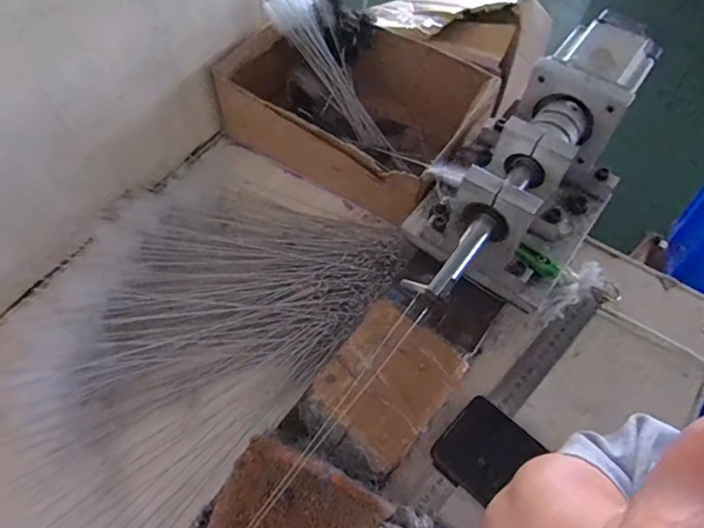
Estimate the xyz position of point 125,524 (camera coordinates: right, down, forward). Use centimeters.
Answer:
(-19.4, 22.4, 42.6)

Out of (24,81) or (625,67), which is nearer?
(24,81)

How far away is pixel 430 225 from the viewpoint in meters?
0.484

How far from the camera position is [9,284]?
1.620ft

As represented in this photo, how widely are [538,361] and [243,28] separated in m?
0.490

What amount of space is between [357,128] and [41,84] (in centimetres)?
32.1

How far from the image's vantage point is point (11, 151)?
45.0 centimetres

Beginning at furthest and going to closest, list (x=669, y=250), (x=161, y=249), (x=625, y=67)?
1. (x=669, y=250)
2. (x=161, y=249)
3. (x=625, y=67)

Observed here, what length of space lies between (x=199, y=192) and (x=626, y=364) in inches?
18.99

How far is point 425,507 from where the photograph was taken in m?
0.435

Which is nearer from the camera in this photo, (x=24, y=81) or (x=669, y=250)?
(x=24, y=81)

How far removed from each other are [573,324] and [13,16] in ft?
1.849

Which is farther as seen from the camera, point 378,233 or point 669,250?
point 669,250

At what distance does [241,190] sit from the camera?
2.007 feet

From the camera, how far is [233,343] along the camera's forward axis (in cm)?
49.2

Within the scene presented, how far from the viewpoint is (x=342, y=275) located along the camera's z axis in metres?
0.543

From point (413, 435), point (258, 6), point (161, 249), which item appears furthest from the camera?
point (258, 6)

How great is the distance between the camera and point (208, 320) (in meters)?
0.496

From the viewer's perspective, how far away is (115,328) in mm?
470

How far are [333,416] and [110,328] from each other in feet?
0.729

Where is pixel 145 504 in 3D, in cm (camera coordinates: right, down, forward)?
(-18.1, 21.0, 43.7)

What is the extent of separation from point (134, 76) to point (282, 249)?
0.761ft

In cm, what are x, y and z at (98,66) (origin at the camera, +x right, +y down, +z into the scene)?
(-24.2, -18.7, 49.3)
